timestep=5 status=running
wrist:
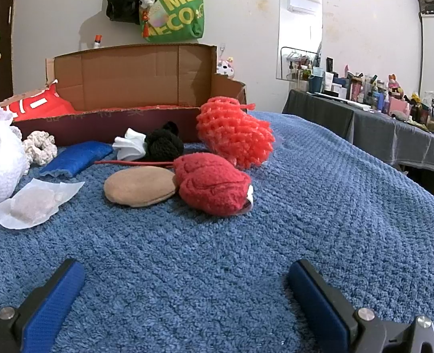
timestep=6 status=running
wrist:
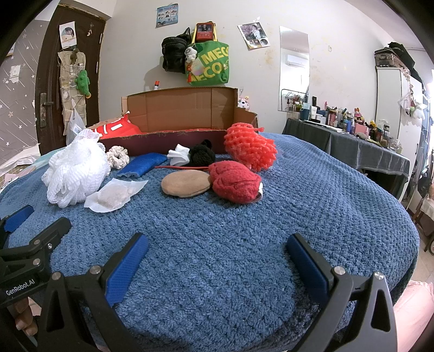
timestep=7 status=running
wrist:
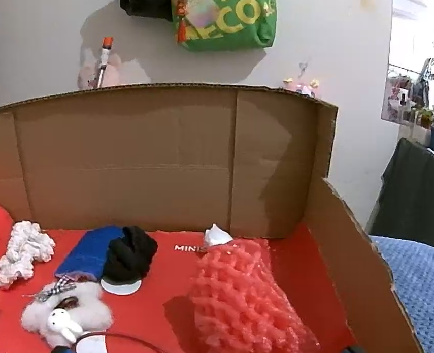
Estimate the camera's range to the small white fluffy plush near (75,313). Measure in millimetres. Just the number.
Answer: 160
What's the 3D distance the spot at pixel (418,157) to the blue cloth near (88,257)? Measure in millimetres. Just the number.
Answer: 1079
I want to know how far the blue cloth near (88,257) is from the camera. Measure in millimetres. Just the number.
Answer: 226
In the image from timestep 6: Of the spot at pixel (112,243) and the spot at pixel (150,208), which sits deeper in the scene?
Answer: spot at pixel (150,208)
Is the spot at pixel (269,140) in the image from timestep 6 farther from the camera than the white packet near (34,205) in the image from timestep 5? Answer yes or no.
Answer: yes
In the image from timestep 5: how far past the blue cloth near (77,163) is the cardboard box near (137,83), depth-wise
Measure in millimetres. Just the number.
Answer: 276
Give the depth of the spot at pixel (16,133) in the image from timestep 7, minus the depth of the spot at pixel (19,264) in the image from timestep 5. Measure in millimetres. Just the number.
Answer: 174
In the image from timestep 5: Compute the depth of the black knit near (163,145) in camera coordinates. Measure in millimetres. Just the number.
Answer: 207
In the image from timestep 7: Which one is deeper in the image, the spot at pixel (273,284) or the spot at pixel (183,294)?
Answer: spot at pixel (183,294)
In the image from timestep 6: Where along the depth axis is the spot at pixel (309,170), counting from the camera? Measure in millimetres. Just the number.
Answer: 223
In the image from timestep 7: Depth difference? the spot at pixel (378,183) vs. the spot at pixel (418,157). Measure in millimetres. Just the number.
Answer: 245
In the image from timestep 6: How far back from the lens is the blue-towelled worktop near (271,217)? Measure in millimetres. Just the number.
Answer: 131
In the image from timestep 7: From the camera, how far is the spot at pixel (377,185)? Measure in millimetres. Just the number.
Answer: 1180
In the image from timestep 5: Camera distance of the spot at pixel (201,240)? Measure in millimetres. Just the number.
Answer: 126
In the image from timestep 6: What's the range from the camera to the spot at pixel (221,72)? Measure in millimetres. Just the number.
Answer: 1025
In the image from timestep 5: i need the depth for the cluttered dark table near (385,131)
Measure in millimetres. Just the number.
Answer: 824
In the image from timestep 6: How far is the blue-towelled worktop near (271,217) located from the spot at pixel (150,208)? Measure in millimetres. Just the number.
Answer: 105
